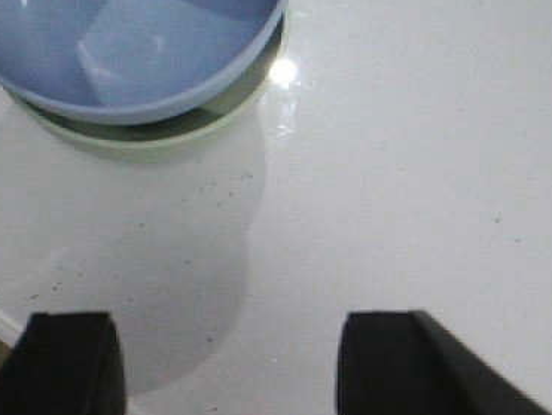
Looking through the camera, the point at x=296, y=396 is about 12.7 in away.
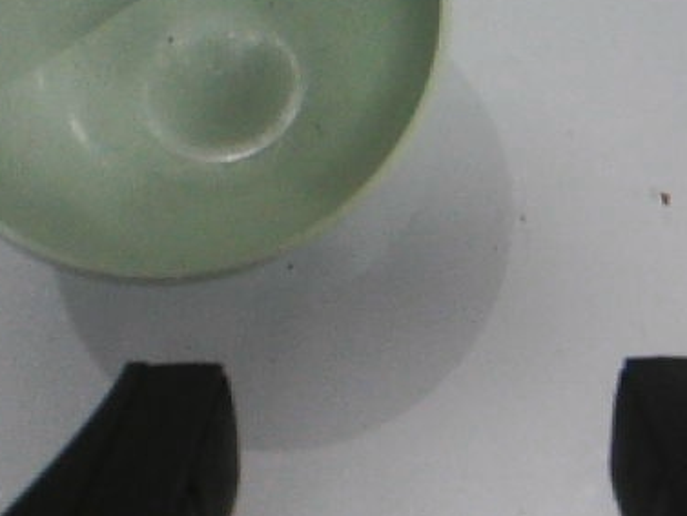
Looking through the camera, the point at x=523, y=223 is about 10.7 in away.
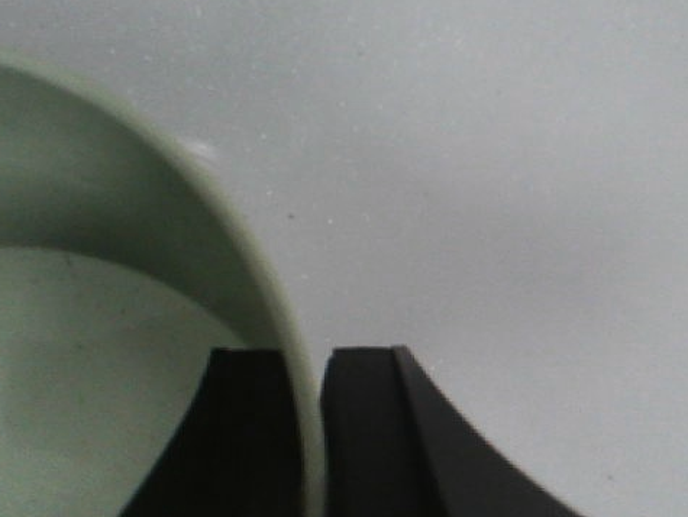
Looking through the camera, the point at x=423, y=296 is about 6.8 in away.
